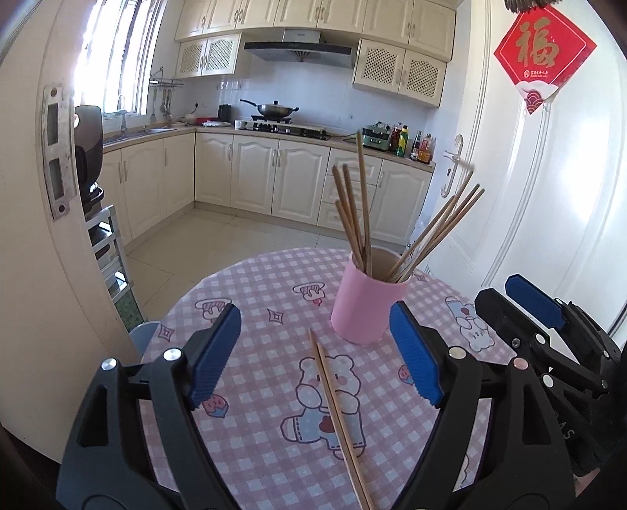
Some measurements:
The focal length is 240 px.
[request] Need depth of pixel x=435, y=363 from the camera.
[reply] About 68 mm.
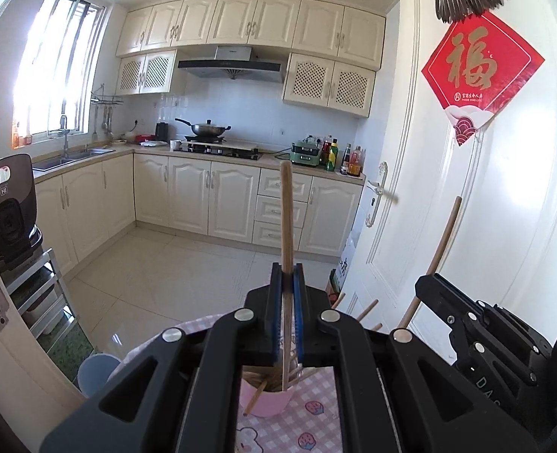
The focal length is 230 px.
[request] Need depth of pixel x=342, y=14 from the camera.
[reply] About 1268 mm.
